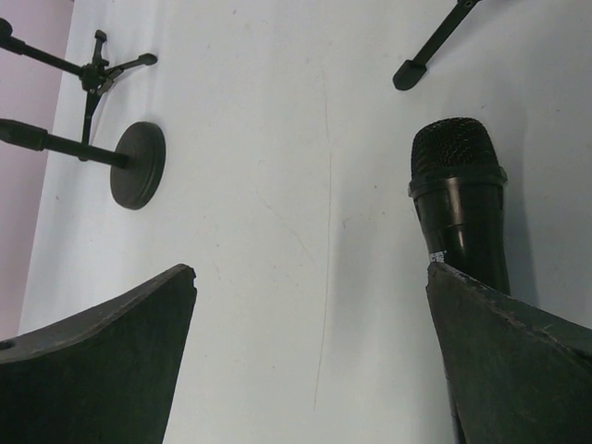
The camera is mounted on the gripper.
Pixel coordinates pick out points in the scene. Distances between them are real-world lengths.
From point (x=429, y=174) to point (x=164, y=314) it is 6 in.
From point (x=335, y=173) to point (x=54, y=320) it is 22 in.
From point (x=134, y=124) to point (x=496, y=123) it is 17 in.
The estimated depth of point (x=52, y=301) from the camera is 25 in.
